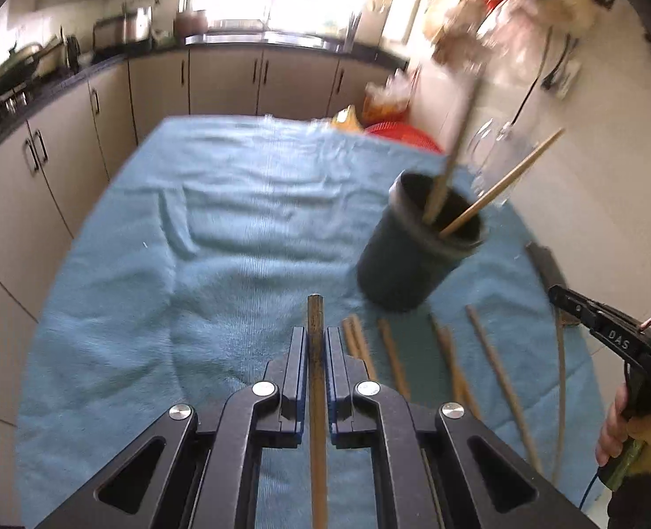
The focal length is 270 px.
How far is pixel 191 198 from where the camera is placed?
0.275 meters

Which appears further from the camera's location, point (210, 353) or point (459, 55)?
point (459, 55)

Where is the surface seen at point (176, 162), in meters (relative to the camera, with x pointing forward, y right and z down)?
(0.313, -0.202, -0.140)

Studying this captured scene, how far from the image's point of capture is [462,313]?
26.1cm

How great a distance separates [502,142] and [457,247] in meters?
0.376

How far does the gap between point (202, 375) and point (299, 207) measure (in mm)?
206

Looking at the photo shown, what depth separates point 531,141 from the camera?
19.49 inches

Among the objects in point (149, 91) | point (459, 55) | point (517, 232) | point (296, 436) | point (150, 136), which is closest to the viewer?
point (296, 436)

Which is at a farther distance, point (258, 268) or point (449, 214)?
point (258, 268)

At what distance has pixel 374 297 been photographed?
0.239 metres

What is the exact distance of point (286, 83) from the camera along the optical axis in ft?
3.695

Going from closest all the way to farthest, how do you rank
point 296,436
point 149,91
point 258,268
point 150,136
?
point 296,436, point 258,268, point 150,136, point 149,91

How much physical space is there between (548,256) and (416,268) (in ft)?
1.267

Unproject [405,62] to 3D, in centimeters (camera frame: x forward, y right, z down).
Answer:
(107.6, 42.6, -103.9)

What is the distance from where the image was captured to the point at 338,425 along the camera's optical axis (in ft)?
0.225

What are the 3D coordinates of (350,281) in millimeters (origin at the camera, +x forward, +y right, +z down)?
(254, 23, 16)

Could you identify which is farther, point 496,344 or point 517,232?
point 517,232

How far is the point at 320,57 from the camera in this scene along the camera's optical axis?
1031 millimetres

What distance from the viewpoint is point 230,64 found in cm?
99.4

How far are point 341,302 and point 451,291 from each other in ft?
0.430

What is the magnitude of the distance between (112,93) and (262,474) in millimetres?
1511

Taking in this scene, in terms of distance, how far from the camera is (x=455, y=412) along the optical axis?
6.4 centimetres

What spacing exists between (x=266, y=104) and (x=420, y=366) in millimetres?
1404
